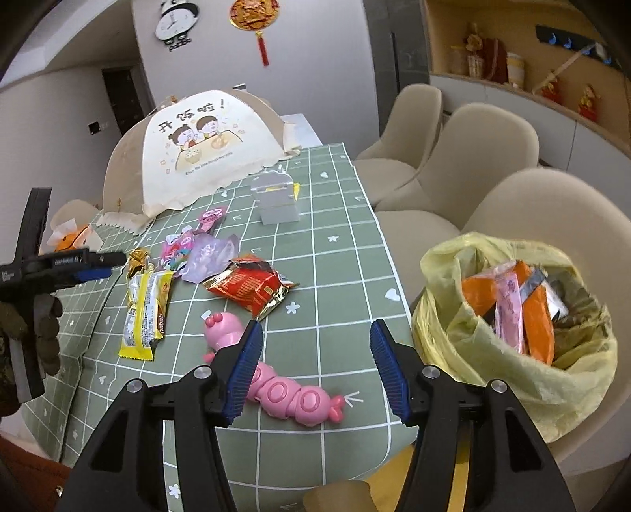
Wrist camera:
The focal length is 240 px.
Input: Let me check the distance from the pink packet seen at column 177, row 252 to the red packet seen at column 252, row 287. A rough figure will do.
Output: 0.17m
Input: Let me check the distance from the food cover seen at column 189, row 157 to point column 313, row 342. A rough figure will do.
Output: 0.48m
Input: Let me check the distance from the pale purple pouch seen at column 213, row 258 to the green checked tablecloth seen at column 335, row 220. A rough figure will do.
Output: 0.17m
Input: Let me check the distance from the gold wrapper seen at column 138, row 261 to the pink caterpillar toy seen at column 284, row 389. A rough figure will do.
Output: 0.30m
Input: Let me check the distance from point column 338, row 331 to point column 425, row 243. A rough figure will do.
Output: 0.66m
Input: Let me check the distance from point column 420, row 226 to point column 385, row 74. A rough figure will do.
Output: 1.32m
Input: what's the real distance point column 384, row 300 to point column 276, row 89
A rough figure will do.
Output: 1.96m
Input: which one is more distant the red packet seen at column 252, row 287 or the food cover seen at column 189, row 157
Output: the food cover
